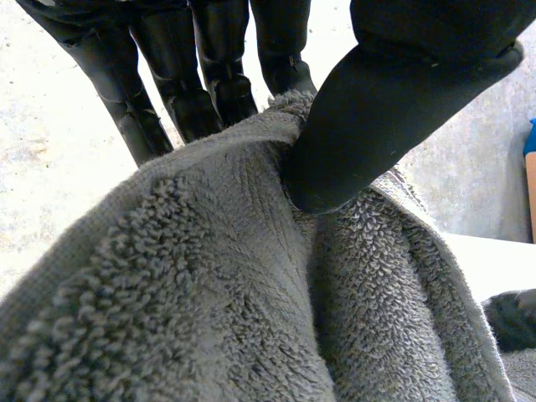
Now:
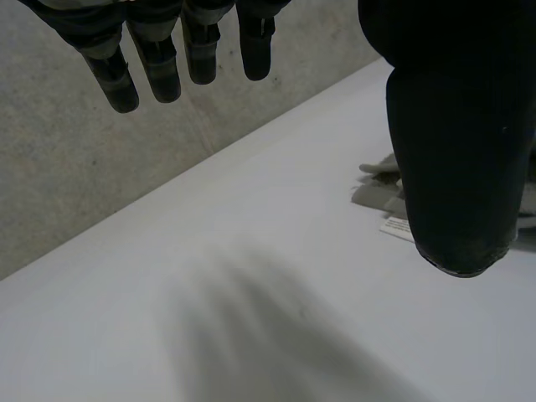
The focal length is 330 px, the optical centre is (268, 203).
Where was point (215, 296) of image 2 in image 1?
out of view
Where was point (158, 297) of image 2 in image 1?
out of view
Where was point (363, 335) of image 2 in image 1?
out of view
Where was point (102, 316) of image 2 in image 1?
out of view
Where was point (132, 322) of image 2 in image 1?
out of view
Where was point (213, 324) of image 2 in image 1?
out of view
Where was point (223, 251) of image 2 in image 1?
out of view
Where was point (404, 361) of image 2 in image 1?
out of view
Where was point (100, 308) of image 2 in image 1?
out of view
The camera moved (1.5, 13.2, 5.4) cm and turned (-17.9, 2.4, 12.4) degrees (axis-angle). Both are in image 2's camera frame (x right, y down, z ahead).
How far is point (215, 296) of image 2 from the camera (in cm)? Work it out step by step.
Match in image 1: out of view, so can't triangulate
Estimated depth ~ 30.8 cm
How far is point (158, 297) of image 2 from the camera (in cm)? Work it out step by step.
Match in image 1: out of view, so can't triangulate
Estimated depth ~ 34.1 cm
